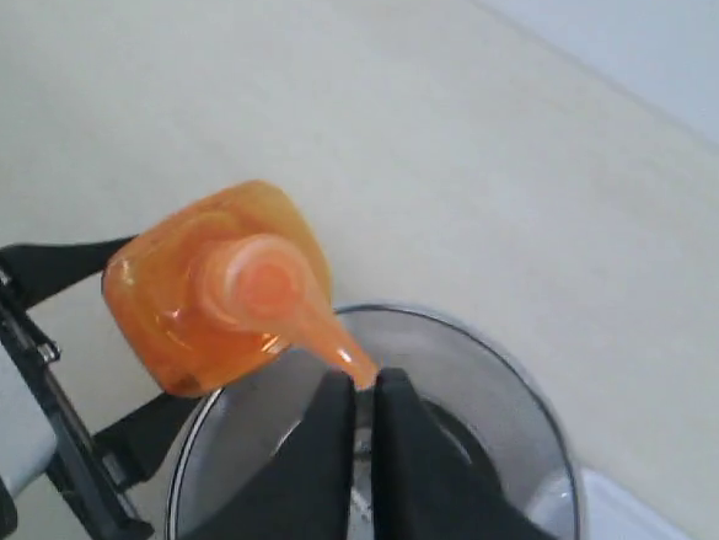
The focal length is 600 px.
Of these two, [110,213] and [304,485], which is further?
[110,213]

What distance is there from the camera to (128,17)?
1.979 feet

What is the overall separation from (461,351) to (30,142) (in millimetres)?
414

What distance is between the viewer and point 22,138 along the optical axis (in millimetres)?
533

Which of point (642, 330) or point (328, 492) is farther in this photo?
point (642, 330)

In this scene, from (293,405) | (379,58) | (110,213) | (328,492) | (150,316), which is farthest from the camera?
(379,58)

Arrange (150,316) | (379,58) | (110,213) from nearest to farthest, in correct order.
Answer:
1. (150,316)
2. (110,213)
3. (379,58)

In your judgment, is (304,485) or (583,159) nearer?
(304,485)

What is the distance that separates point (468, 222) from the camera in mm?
488

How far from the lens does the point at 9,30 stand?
0.600 meters

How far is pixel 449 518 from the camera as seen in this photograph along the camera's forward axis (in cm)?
7.0

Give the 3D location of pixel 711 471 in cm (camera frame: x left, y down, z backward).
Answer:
(-23.0, 13.2, -40.1)

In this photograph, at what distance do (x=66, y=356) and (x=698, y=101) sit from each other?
551 millimetres

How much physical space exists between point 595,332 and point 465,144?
7.53 inches

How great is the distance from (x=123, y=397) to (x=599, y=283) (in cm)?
35.8

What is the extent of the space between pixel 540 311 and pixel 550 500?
0.505ft

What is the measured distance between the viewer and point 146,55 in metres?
0.578

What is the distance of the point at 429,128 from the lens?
53.2 cm

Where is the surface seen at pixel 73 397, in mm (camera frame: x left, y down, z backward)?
(198, 88, -430)

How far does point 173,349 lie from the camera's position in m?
0.247

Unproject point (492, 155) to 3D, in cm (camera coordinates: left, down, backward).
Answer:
(-11.4, -9.9, -51.7)

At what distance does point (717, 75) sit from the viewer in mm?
491
